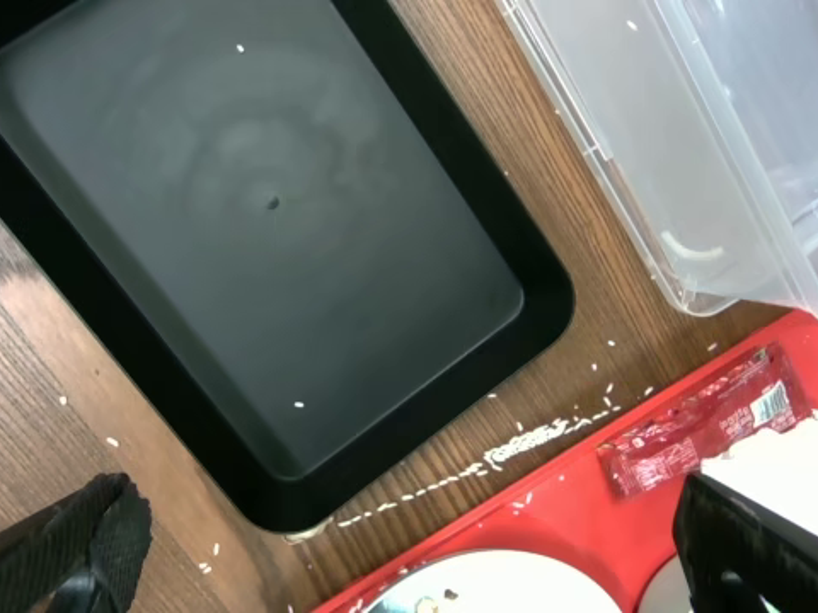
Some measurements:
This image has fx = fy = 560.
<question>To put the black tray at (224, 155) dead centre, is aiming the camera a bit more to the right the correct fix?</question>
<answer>no</answer>
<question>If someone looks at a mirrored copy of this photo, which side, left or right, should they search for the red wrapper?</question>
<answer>left</answer>
